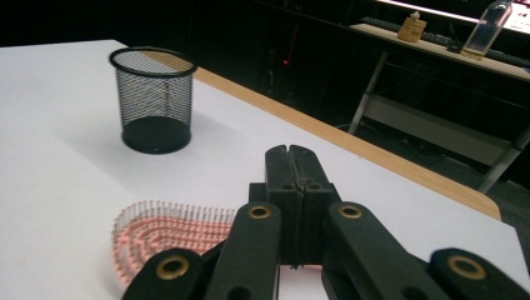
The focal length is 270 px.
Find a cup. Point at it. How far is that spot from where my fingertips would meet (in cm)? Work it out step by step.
Where the fingertips would meet: at (285, 165), depth ≈ 11.2 cm
Cup: at (153, 99), depth ≈ 28.1 cm
Forward = object depth - fingertip depth = 28.1 - 11.2 = 16.9 cm
Right of the fingertips ≈ -12.4 cm
Down from the fingertips ≈ -5.9 cm
Total distance = √(forward² + right² + down²) = √(16.9² + (-12.4)² + (-5.9)²) = 21.8 cm
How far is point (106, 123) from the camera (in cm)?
35.0
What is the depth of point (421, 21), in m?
1.053
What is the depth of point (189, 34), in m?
1.479
